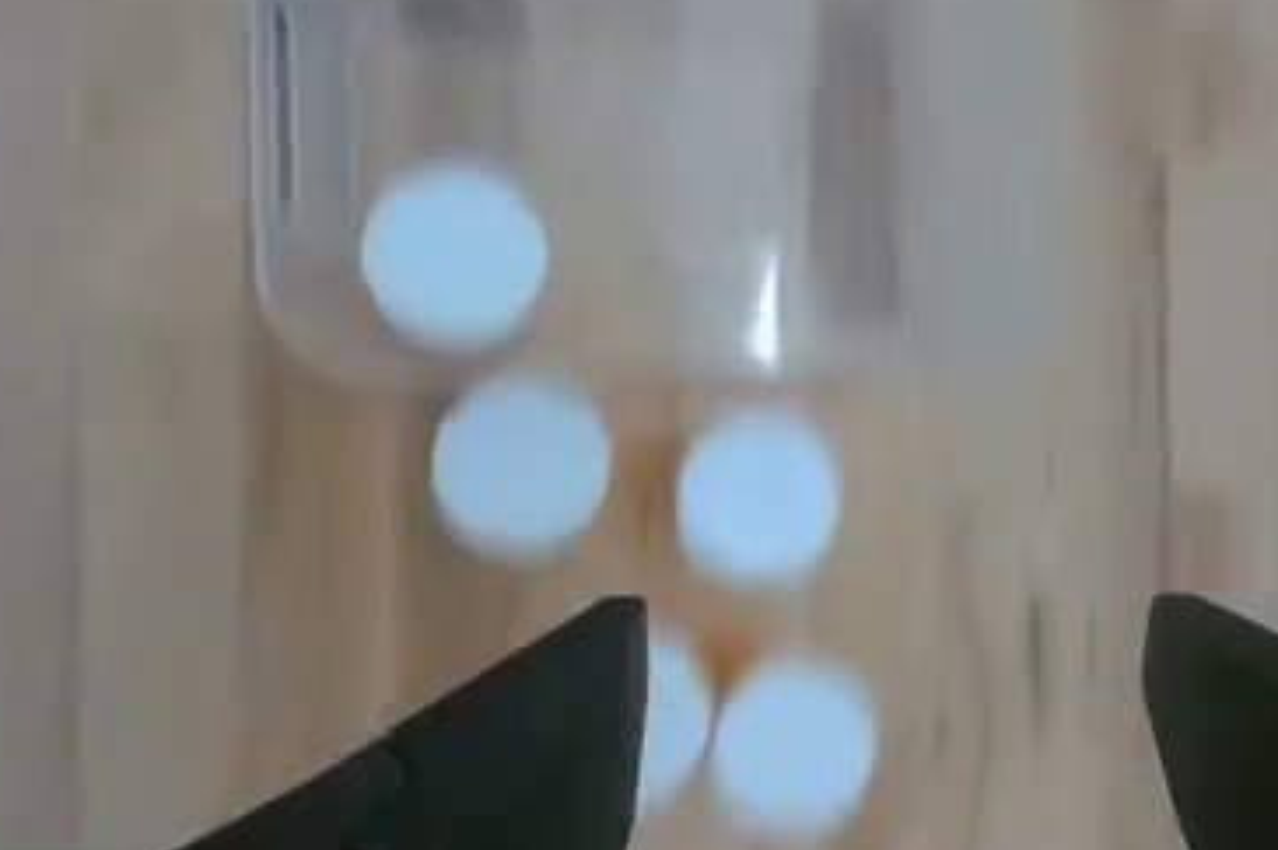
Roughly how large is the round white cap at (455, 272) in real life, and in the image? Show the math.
True size ≈ 4.6 cm
Opposite edges: (455, 166), (455, 351)
Size in the image = 351 - 166 = 185 px
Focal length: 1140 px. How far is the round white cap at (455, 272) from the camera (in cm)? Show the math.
Distance = focal length · true size / size in the image = 1140 · 4.6 / 185 = 28.3 cm
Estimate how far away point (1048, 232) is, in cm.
39.5
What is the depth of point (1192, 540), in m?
0.408
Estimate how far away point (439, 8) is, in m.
0.349
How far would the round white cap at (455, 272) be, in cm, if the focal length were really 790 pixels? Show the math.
Distance = focal length · true size / size in the image = 790 · 4.6 / 185 = 19.6 cm
